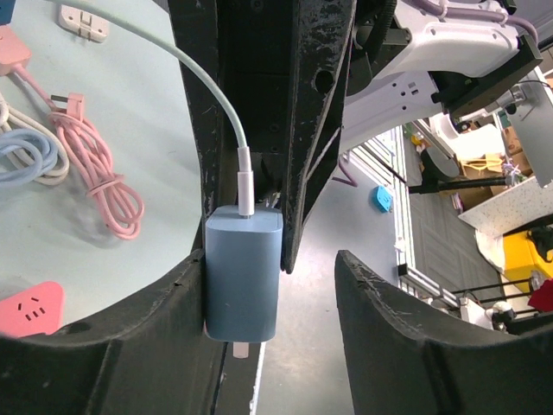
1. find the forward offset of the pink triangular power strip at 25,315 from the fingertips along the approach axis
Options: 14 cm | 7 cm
7 cm
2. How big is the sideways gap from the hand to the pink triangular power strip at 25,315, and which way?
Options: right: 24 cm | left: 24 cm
left: 24 cm
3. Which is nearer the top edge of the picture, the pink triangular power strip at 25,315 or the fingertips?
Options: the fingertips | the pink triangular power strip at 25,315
the fingertips
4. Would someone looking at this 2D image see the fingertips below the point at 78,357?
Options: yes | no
no
